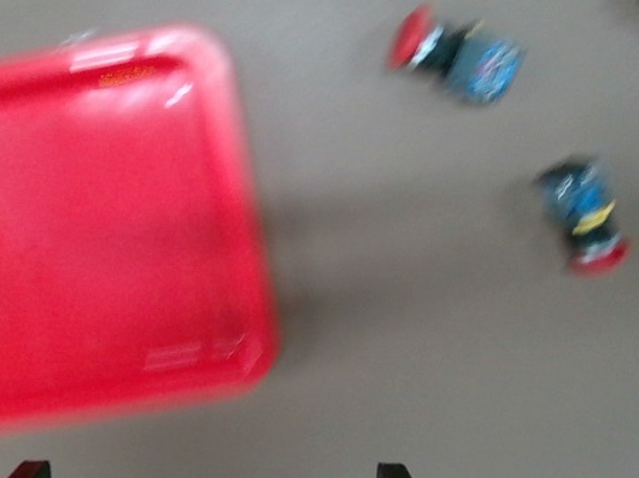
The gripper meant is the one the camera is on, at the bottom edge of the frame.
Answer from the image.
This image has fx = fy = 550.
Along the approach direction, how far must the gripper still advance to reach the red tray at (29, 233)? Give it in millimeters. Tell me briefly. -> 271 mm in the pointing direction.
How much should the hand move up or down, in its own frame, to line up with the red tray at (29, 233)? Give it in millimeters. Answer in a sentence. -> The gripper should go 65 mm up.
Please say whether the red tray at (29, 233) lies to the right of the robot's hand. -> No
